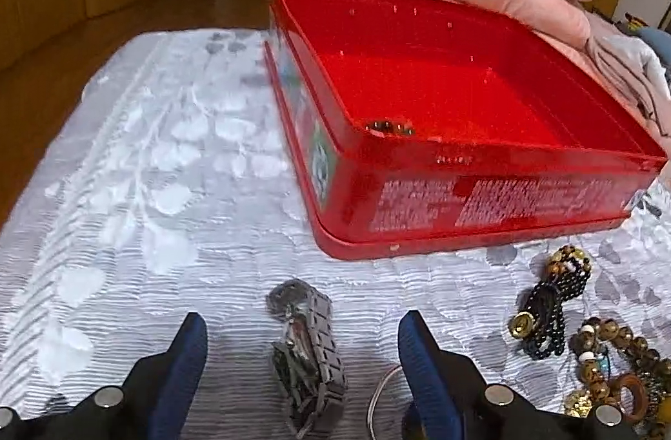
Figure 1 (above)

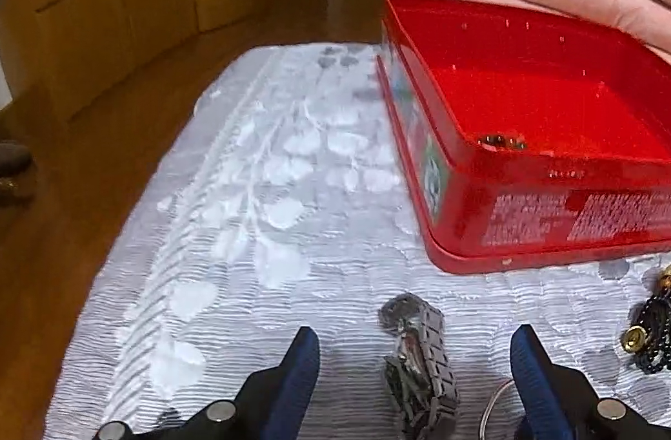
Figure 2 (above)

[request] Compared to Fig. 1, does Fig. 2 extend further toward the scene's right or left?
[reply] left
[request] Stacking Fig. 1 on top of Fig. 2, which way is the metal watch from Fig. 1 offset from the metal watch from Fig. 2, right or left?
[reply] left
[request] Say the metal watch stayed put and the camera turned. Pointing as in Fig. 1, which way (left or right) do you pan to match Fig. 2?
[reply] left
